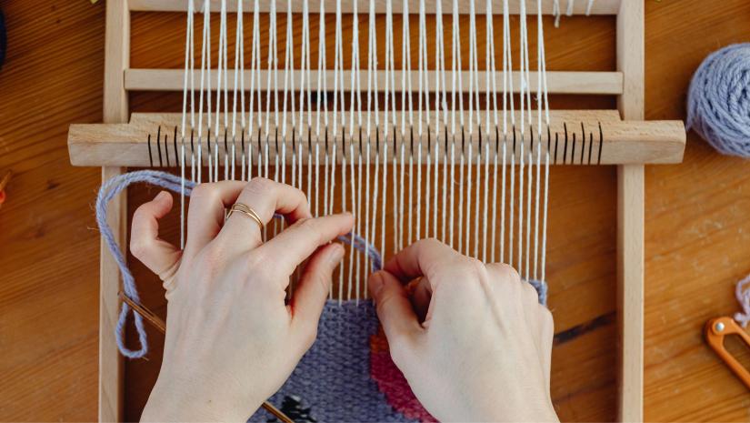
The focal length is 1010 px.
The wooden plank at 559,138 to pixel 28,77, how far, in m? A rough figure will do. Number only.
0.35
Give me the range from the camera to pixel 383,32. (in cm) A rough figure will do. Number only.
67
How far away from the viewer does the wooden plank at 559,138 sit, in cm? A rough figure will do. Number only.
63
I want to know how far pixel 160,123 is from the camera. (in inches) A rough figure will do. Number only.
25
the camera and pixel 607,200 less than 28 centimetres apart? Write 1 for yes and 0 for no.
0
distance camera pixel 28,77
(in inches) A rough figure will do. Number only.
27
